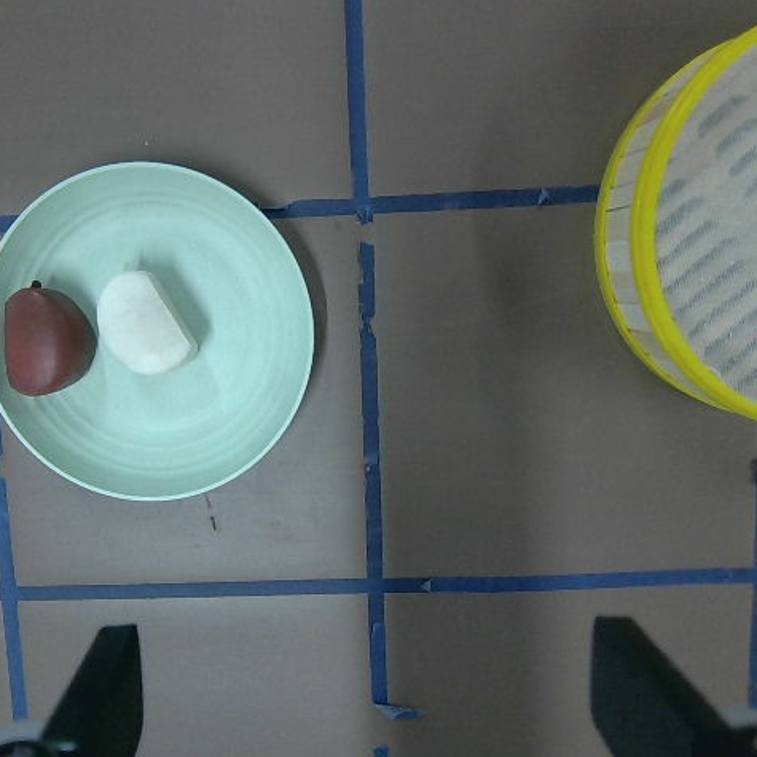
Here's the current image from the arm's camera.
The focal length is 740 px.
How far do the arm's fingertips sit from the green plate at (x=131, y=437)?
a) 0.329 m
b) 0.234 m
a) 0.329 m

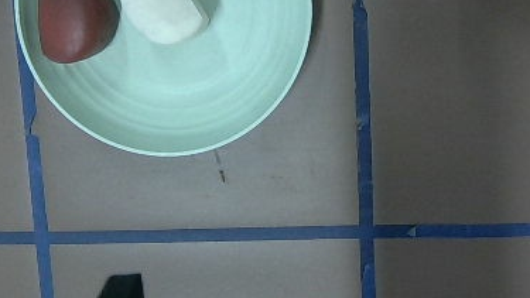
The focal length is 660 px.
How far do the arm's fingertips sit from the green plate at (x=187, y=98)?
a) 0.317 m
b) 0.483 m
a) 0.317 m

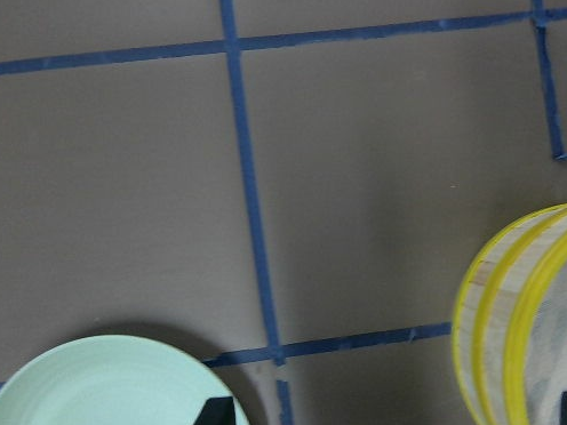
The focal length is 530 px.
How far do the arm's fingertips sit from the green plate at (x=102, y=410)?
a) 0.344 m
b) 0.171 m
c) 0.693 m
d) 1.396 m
a) 0.344 m

